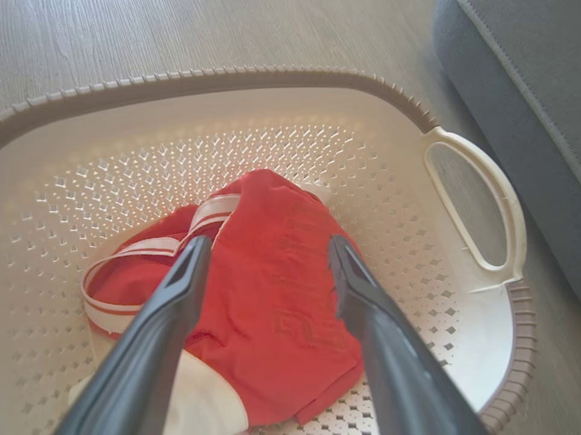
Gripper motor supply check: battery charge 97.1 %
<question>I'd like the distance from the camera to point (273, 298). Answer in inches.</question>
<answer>8.9 inches.</answer>
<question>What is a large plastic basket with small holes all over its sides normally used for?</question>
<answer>Holding or carrying laundry</answer>
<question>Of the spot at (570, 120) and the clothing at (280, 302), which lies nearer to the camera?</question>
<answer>The clothing.</answer>
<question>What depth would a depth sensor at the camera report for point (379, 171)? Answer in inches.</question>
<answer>9.5 inches.</answer>
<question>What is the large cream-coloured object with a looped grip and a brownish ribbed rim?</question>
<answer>A plastic laundry basket</answer>
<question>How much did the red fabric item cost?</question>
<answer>The photo can't show what the red fabric item cost.</answer>
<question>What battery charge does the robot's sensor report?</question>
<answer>The sensor reports a battery charge of 97.1 %.</answer>
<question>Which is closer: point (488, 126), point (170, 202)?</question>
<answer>Point (170, 202).</answer>
